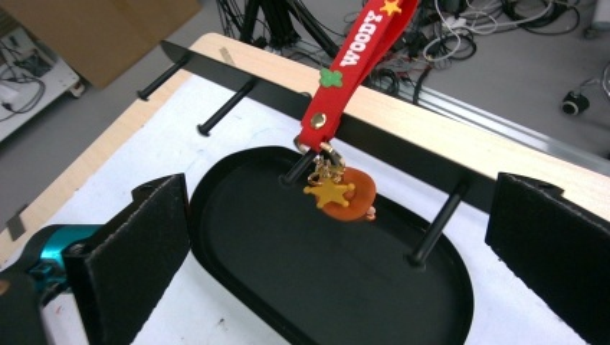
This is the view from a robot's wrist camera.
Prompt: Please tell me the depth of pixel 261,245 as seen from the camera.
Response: 33.6 cm

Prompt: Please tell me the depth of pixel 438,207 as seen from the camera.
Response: 31.1 cm

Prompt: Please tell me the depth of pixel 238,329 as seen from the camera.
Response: 30.2 cm

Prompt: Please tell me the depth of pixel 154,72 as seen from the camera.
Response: 162.4 cm

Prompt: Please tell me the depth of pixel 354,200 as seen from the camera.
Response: 19.7 cm

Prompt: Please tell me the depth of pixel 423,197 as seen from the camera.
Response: 32.0 cm

